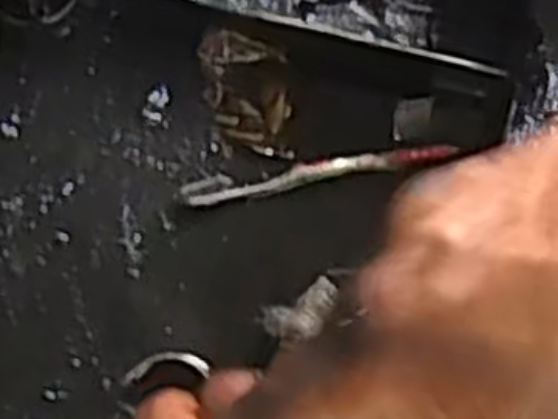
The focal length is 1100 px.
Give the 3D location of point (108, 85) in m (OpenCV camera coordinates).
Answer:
(-0.107, -0.078, 0.695)

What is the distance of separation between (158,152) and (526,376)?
1.727 feet

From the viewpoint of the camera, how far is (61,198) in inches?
26.87

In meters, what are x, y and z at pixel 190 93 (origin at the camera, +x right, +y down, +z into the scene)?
(-0.055, -0.073, 0.692)

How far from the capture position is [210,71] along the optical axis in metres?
0.69

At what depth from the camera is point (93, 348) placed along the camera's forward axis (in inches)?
26.29

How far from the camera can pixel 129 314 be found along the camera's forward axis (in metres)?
0.67

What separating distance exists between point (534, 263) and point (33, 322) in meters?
0.54

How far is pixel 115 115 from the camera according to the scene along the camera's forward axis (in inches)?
27.19

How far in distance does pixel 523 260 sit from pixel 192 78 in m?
0.53

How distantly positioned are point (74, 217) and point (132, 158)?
0.05 metres

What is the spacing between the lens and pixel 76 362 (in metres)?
0.67

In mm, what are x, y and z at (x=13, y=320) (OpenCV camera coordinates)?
(-161, 67, 675)

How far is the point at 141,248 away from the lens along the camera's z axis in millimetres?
675

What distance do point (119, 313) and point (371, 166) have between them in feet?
0.58

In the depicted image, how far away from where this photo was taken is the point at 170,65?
69.5 centimetres

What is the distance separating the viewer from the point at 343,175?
67.9 centimetres
